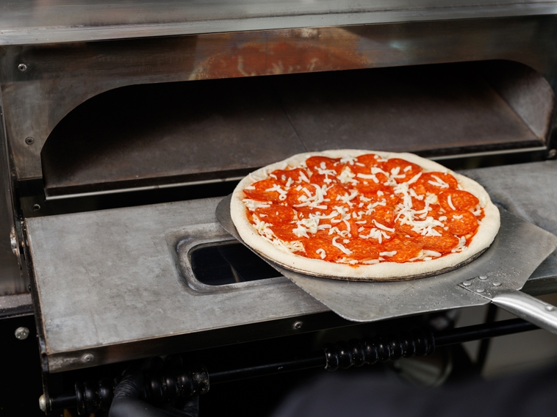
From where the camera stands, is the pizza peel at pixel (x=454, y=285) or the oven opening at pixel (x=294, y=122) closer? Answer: pizza peel
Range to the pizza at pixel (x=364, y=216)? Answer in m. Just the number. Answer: 1.331
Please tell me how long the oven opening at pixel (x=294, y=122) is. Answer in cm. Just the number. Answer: 72.2
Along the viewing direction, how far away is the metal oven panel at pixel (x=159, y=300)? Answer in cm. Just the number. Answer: 116.9
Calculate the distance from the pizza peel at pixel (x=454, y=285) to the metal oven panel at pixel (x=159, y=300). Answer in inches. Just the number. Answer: 12.9
